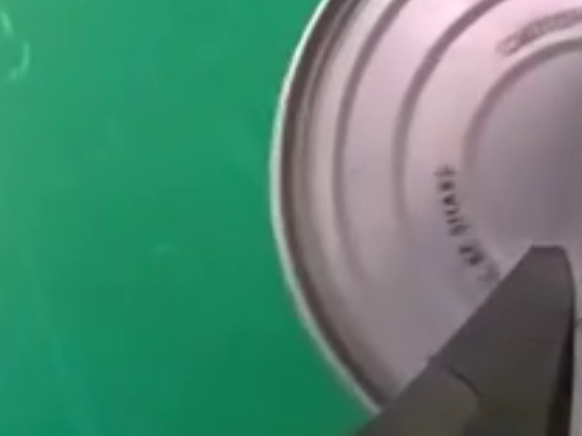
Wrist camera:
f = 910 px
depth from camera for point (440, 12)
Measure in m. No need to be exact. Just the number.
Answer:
0.12
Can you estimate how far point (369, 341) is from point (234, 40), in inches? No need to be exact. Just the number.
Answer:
3
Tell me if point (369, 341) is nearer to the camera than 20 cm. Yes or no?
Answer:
Yes
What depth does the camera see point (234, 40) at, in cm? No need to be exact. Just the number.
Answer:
19
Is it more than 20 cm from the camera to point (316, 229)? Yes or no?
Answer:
No
